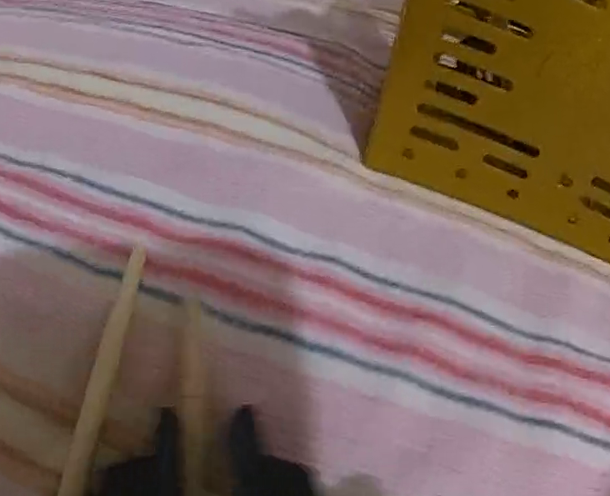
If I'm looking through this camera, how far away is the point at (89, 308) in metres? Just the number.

0.137

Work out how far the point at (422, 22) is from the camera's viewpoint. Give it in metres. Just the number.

0.161

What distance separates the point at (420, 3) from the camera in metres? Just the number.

0.156

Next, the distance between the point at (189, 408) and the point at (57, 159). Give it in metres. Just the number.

0.109

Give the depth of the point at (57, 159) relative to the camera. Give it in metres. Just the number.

0.174

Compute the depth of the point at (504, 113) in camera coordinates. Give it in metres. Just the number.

0.174

